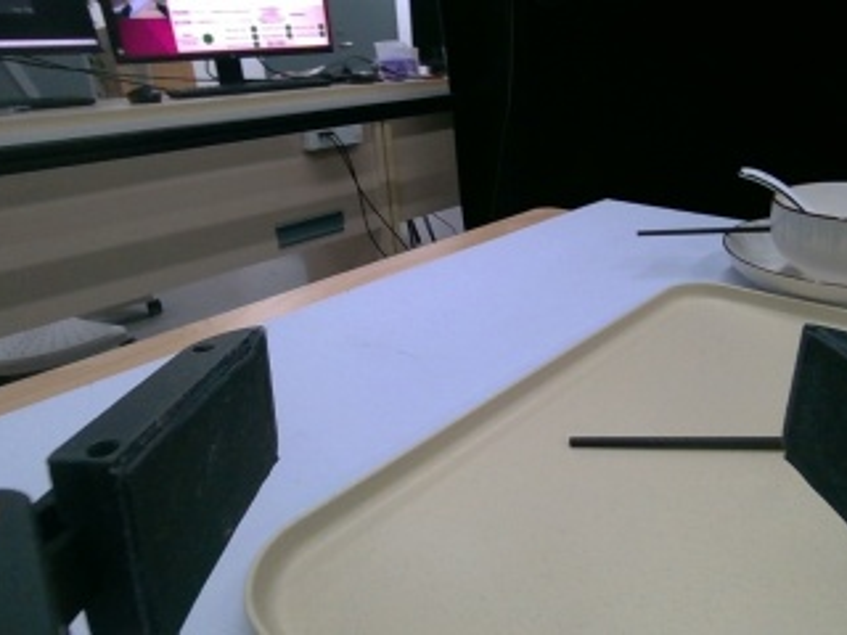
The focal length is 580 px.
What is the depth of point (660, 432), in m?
0.28
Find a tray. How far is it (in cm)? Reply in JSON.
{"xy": [509, 535], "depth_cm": 22.9}
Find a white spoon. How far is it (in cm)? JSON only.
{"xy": [747, 173], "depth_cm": 44.1}
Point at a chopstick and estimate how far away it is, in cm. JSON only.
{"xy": [580, 443], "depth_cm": 27.7}
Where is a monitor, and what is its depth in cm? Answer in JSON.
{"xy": [221, 33], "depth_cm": 148.7}
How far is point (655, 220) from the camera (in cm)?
64.7
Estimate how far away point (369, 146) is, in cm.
154.6
